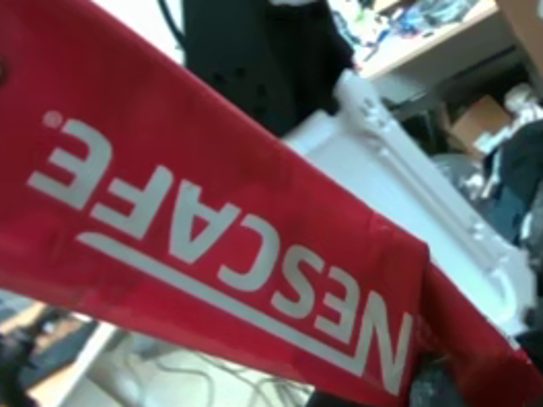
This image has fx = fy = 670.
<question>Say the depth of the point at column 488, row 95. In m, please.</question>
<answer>2.22 m</answer>
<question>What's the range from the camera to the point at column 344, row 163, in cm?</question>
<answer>36 cm</answer>
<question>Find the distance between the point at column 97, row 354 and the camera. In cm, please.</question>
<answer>132 cm</answer>
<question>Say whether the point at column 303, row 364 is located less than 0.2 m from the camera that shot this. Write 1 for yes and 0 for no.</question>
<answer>1</answer>
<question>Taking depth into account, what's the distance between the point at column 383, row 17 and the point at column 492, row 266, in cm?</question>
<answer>182 cm</answer>
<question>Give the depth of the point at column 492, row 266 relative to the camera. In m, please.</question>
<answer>0.40 m</answer>
